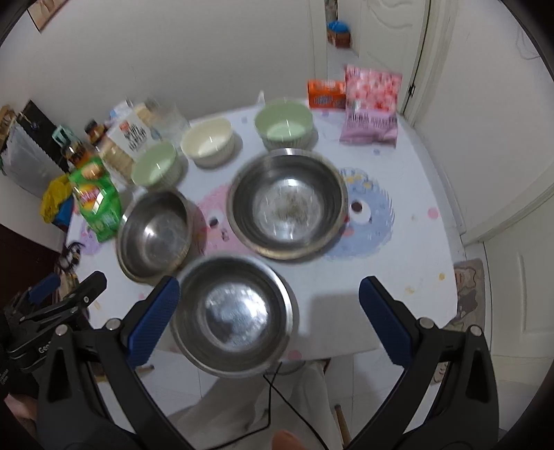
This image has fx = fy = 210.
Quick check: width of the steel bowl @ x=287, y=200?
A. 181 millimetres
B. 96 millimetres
A. 181 millimetres
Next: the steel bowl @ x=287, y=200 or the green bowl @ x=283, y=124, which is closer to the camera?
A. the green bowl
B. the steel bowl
B. the steel bowl
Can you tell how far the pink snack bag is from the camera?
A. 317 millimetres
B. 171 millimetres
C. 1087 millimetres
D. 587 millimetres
A. 317 millimetres
